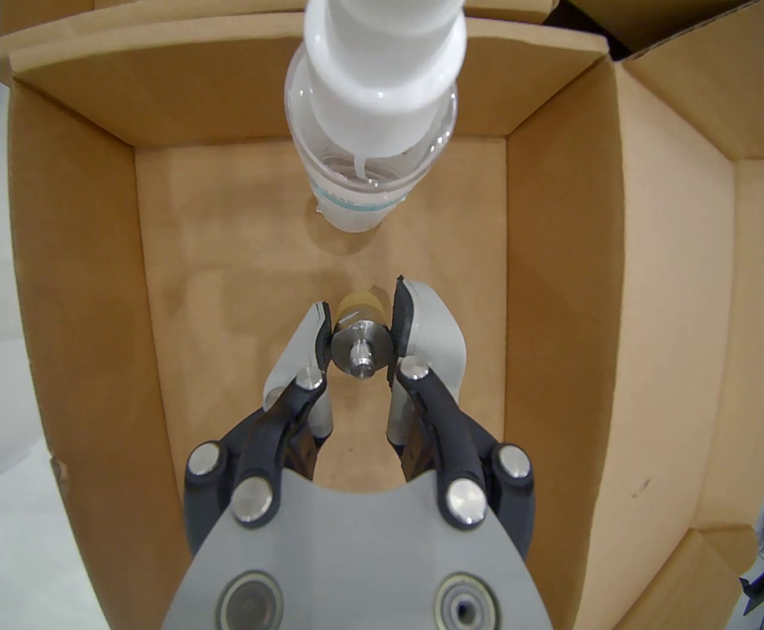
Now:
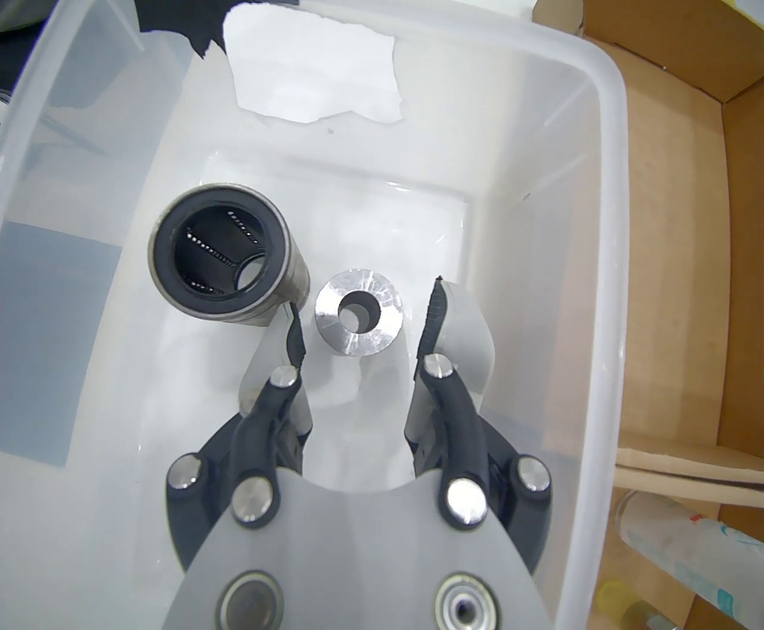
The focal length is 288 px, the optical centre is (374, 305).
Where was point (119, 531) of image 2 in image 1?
out of view
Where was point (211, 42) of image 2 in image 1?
out of view
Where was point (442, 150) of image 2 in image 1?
out of view
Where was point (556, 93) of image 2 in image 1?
out of view
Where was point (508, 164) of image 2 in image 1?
out of view
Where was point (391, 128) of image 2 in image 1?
out of view
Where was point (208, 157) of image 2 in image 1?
out of view
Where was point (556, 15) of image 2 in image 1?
out of view
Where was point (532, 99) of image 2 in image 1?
out of view
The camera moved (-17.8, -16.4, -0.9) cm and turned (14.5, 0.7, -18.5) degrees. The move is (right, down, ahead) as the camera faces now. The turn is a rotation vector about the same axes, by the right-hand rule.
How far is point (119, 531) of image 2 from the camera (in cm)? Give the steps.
In image 1: out of view, so can't triangulate
Depth ~ 15.3 cm
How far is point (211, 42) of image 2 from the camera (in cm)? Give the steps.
In image 1: out of view, so can't triangulate
Depth ~ 10.6 cm
